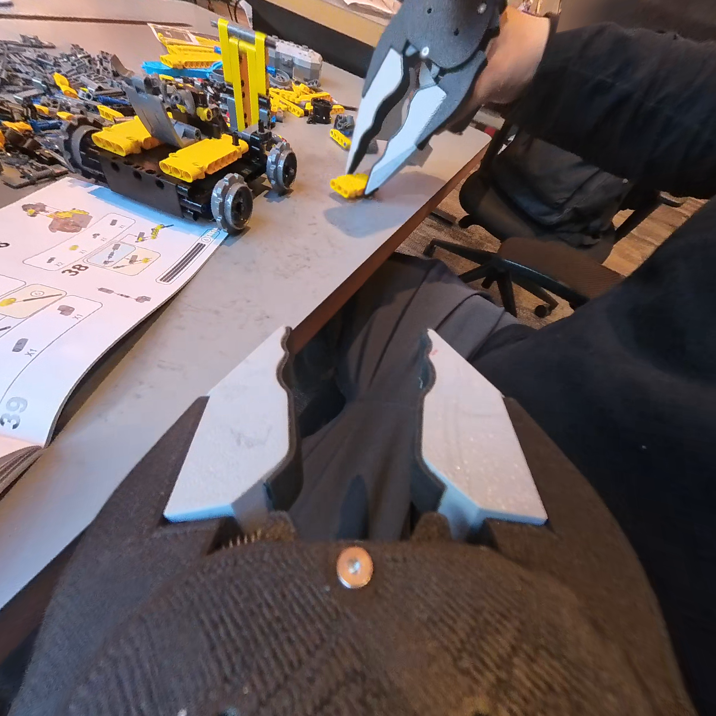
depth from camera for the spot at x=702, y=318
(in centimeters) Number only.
16.2
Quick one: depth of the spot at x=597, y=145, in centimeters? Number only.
30.2
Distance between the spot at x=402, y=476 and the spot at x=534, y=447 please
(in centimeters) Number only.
16.8
